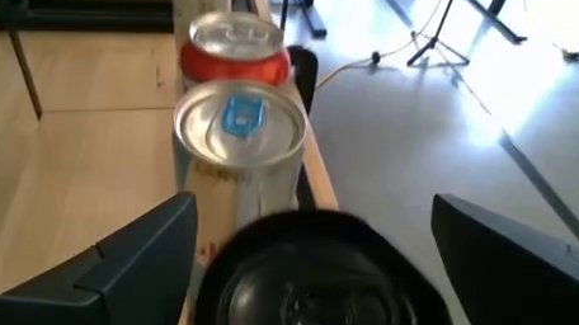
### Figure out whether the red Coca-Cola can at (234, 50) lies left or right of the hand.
left

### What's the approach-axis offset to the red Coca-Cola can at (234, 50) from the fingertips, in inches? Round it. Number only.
5

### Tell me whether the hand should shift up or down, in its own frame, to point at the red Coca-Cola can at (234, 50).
up

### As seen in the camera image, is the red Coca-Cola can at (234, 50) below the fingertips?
no

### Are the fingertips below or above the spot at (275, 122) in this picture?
below

